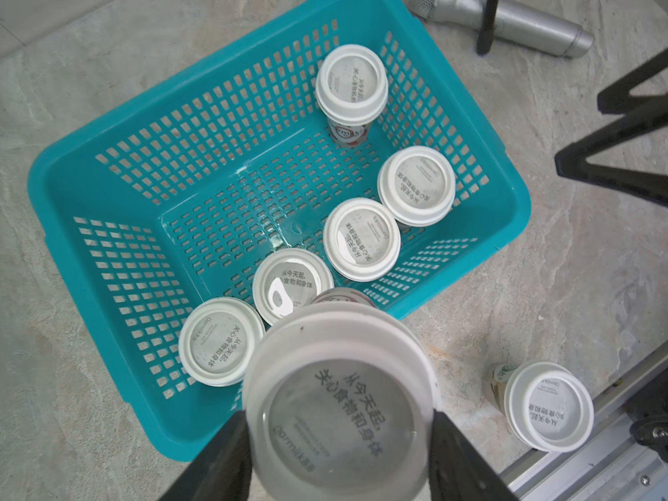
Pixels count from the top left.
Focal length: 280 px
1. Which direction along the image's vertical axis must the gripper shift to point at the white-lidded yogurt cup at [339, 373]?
Up
